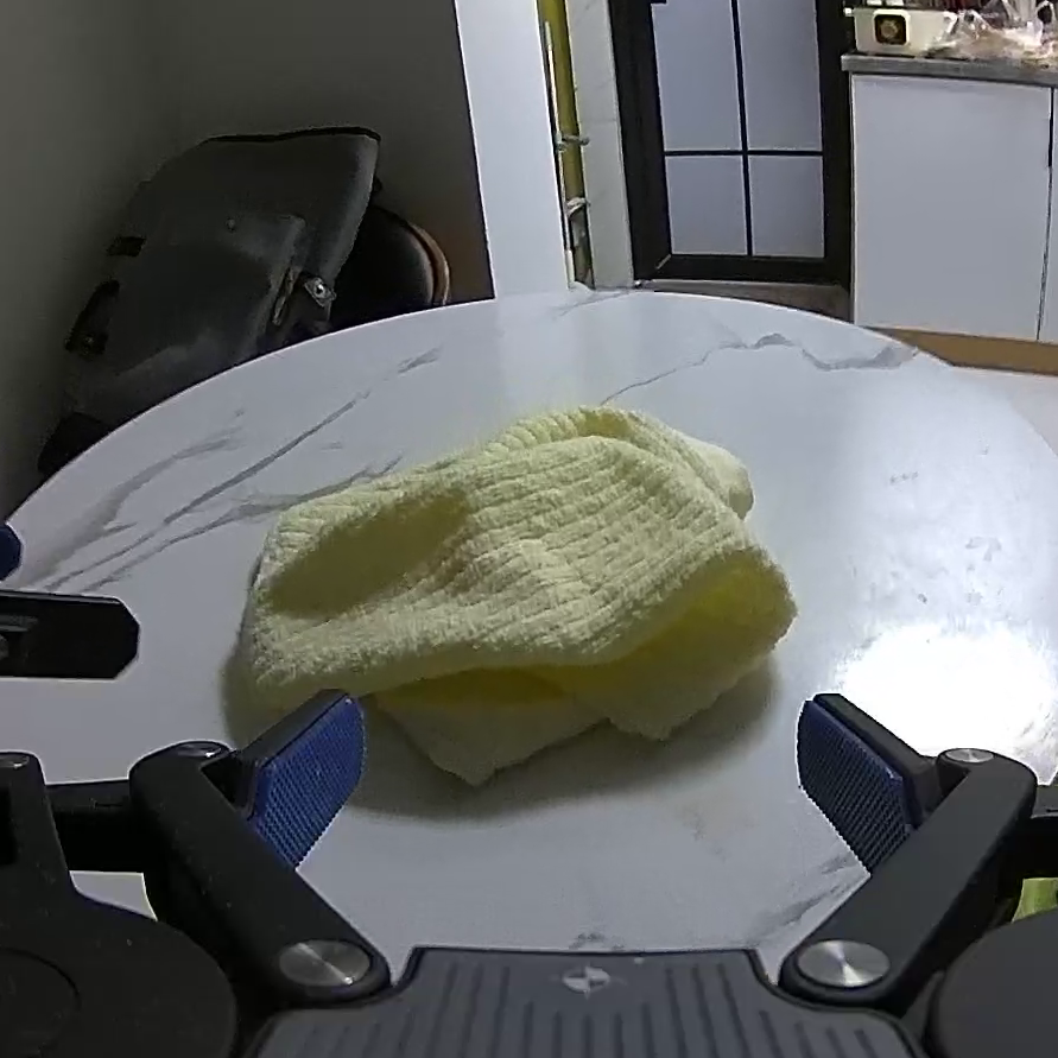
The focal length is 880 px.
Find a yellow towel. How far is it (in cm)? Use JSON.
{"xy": [547, 581], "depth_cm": 27.8}
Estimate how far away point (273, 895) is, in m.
0.07
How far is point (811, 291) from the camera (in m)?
2.60
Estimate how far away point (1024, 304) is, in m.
1.96
